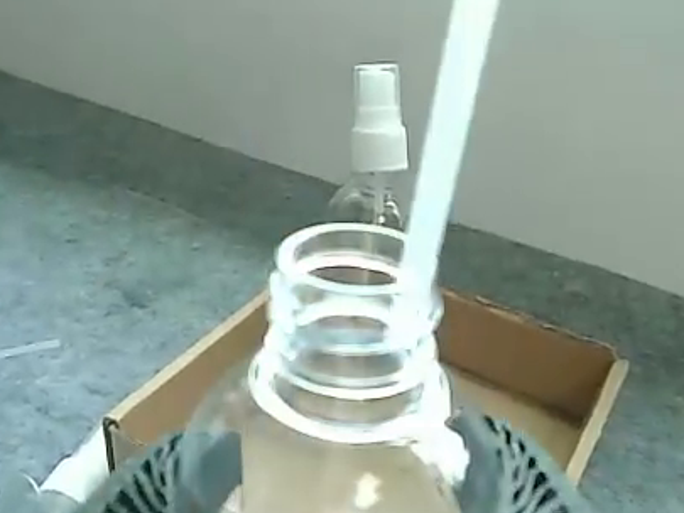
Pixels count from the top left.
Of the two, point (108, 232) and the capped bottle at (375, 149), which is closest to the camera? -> the capped bottle at (375, 149)
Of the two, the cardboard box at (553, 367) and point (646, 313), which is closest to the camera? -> the cardboard box at (553, 367)
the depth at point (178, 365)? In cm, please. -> 30.0 centimetres
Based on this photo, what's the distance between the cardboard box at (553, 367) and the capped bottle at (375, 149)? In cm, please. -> 13.2 centimetres
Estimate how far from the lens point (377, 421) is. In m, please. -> 0.094 metres
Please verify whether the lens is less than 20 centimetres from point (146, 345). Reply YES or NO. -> NO
